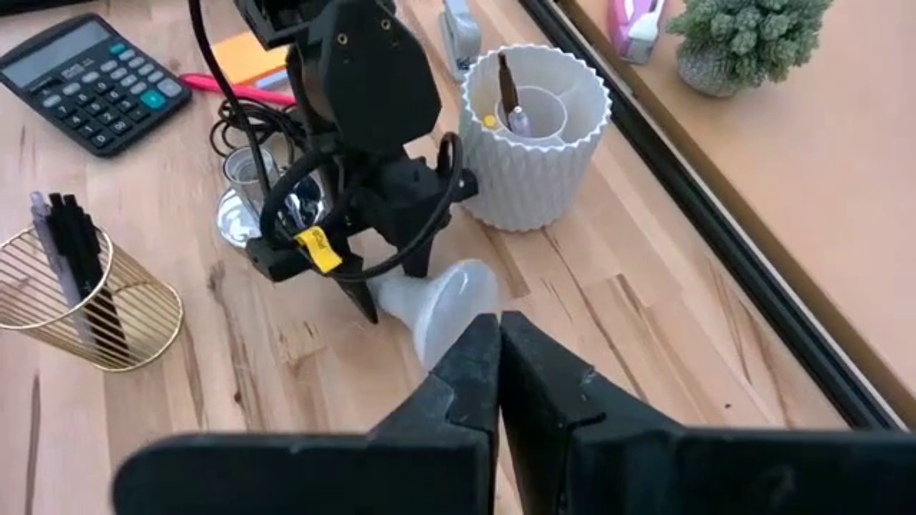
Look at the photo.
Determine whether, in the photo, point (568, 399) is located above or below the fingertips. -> Point (568, 399) appears below the fingertips in the photo.
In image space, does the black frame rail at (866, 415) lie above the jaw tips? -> Nope.
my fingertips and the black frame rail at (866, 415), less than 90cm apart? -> yep
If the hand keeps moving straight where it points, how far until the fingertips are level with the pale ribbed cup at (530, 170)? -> Roughly 10.2in ahead of the tips.
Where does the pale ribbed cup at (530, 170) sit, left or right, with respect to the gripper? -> The answer is right.
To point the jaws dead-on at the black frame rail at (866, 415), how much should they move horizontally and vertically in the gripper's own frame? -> Shift 12.0in to the right and 7.3in down.
